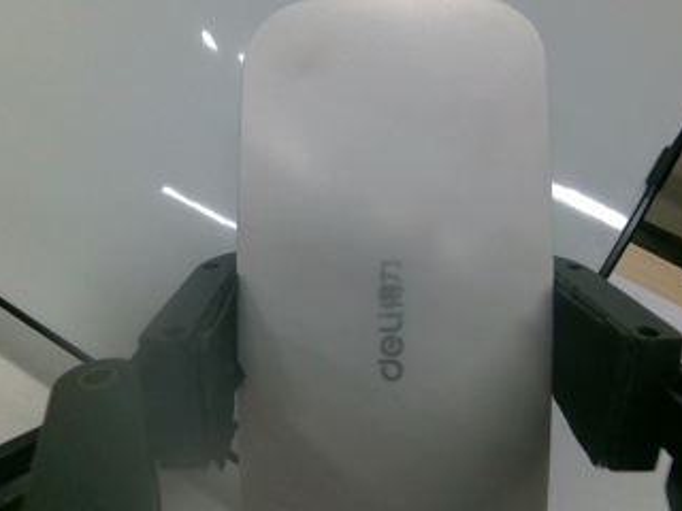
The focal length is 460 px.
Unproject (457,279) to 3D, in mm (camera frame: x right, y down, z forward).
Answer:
(21, 4, 84)

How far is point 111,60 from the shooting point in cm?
16.5

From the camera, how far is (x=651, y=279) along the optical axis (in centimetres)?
38.0

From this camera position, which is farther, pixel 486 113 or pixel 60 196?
pixel 60 196

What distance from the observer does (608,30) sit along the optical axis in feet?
0.444

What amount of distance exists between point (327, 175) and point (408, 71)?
0.025 metres

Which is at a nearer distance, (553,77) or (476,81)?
(476,81)

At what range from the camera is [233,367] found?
8.5 cm

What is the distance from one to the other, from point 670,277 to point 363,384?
414 mm

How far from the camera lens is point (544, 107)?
3.44 inches

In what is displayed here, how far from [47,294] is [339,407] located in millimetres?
129

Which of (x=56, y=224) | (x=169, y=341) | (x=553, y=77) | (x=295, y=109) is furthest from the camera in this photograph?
(x=56, y=224)

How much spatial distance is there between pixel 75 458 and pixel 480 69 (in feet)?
0.289

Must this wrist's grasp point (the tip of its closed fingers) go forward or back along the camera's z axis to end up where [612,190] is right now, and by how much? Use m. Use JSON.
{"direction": "forward", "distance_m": 0.022}

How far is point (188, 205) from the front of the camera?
157 millimetres

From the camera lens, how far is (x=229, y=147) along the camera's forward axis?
15.6 cm

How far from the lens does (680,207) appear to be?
1.321 metres

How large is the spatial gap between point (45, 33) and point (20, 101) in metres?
0.027

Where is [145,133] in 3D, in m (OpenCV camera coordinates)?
(-0.068, -0.042, 0.160)

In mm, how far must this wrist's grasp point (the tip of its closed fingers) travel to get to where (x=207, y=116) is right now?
90

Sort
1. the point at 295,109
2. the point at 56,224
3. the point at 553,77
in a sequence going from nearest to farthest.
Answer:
the point at 295,109 → the point at 553,77 → the point at 56,224

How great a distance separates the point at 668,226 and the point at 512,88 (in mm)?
1587

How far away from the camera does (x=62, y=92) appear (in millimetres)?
166

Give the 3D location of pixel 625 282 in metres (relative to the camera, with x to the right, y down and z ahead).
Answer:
(0.209, 0.020, 0.337)

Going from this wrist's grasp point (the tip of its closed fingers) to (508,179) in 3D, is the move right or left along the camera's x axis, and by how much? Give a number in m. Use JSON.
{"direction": "right", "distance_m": 0.021}

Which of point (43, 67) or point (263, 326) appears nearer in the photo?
point (263, 326)

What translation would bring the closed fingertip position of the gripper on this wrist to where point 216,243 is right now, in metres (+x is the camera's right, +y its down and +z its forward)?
(-0.051, -0.010, 0.043)
